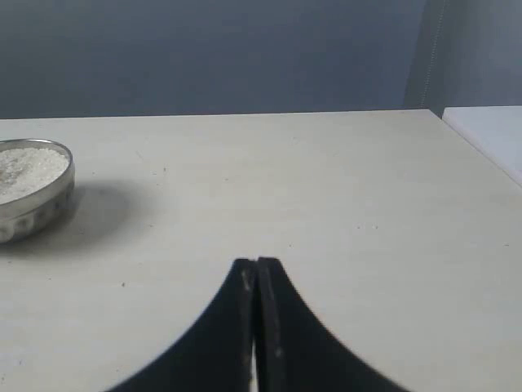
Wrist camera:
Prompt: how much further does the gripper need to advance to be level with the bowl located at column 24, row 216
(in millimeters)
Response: 233 millimeters

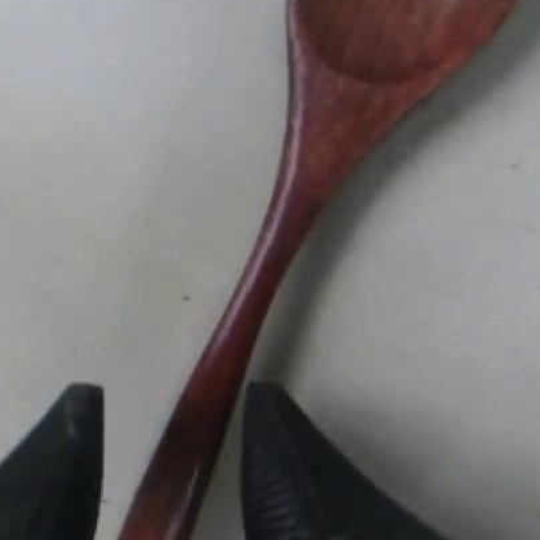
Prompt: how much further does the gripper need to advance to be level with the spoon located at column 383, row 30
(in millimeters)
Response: 19 millimeters

